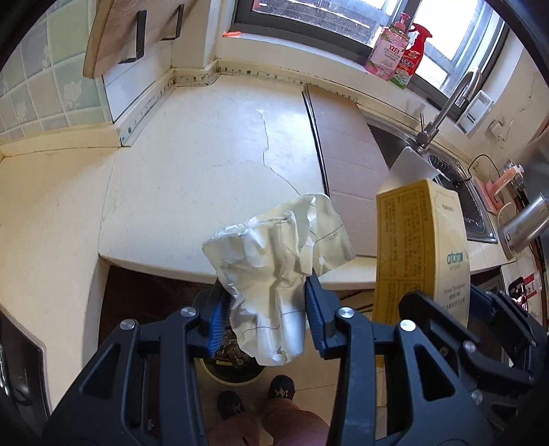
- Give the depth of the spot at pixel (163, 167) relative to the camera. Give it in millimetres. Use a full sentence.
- Relative to the camera, the spot at pixel (163, 167) sits at a depth of 272 mm.
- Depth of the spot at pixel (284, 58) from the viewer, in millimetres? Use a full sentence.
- The distance between the lens and the spot at pixel (284, 58) is 482 mm.
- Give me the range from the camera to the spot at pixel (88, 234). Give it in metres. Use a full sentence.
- Measured from the camera, the spot at pixel (88, 234) is 0.196 m away.
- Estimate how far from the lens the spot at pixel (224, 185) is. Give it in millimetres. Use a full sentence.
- The depth of the spot at pixel (224, 185) is 278 mm.
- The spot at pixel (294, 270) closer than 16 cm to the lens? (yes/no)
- yes
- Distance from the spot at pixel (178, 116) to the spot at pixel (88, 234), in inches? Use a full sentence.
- The vector from the spot at pixel (88, 234) to the spot at pixel (178, 116) has a length of 10.2 in.
